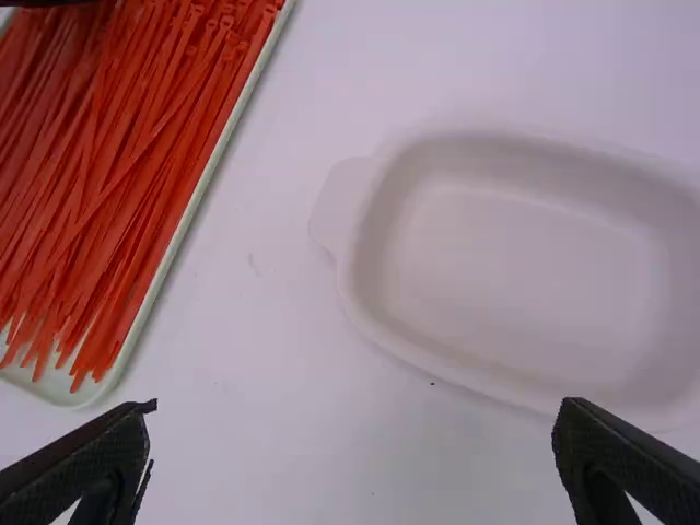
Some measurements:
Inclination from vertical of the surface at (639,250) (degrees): 77
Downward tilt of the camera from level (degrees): 70
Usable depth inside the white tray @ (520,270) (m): 0.039
